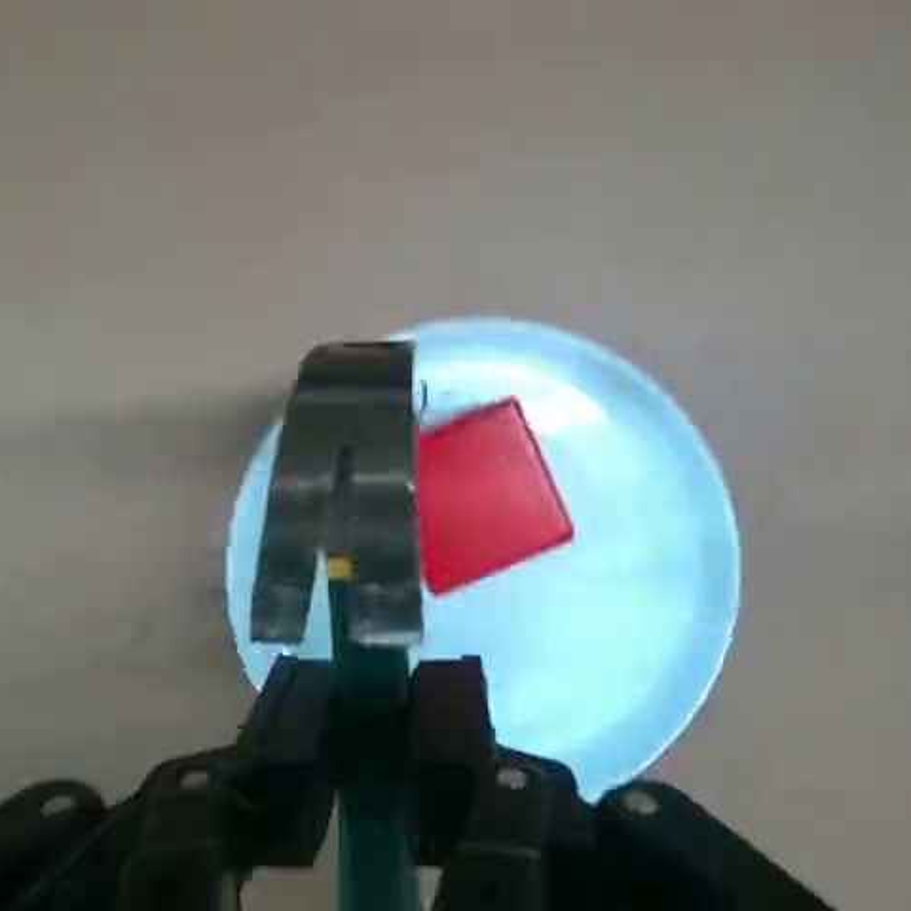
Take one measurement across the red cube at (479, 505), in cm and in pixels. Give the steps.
True size ≈ 4.9 cm
Edges: (445, 424), (506, 569)
Apparent size = √((506 − 445)² + (569 − 424)²) = 157 px
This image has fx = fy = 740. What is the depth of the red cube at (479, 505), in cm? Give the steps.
Distance from the camera = focal length × true size ÷ apparent size = 740 × 4.9 ÷ 157 = 23.1 cm
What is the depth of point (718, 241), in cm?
27.2
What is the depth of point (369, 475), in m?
0.116
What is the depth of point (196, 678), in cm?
28.7
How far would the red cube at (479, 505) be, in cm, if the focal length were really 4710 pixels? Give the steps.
Distance from the camera = focal length × true size ÷ apparent size = 4710 × 4.9 ÷ 157 = 147.0 cm
